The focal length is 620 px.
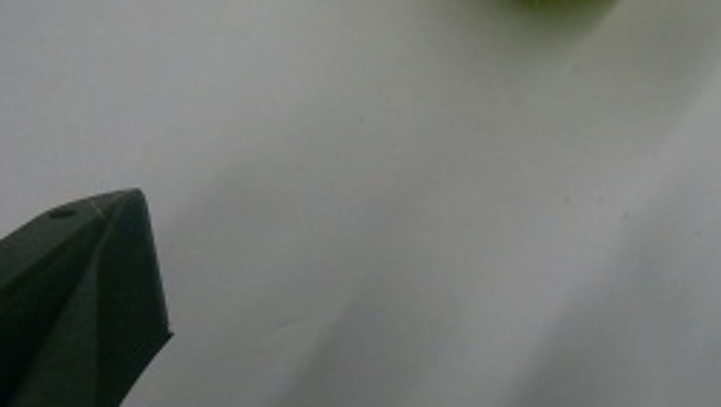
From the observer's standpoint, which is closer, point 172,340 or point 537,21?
point 172,340

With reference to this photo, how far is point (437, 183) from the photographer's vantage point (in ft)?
0.455

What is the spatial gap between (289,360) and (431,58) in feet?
0.259

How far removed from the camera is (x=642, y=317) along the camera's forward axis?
0.123 meters

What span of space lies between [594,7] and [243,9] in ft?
0.290

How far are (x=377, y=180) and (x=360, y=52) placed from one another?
35 mm

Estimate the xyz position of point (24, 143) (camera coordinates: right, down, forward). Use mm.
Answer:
(-74, -13, 148)

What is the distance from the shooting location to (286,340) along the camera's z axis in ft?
0.414

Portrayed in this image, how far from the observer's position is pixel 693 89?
0.145 meters

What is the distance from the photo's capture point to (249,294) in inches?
5.15

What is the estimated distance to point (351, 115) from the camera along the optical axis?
5.79 inches

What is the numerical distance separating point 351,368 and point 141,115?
0.076 m

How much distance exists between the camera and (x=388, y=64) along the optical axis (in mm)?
152

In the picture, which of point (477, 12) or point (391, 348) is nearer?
point (391, 348)

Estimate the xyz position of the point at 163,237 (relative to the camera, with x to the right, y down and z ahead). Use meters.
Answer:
(-0.041, 0.008, 0.137)

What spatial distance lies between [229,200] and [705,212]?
106 mm

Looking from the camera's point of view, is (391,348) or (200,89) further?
(200,89)

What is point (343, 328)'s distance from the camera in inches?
4.98

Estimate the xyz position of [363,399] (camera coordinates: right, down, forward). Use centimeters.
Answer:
(0.1, 3.9, 12.0)

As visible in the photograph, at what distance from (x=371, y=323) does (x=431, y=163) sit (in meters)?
0.039

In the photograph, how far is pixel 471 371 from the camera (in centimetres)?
12.1
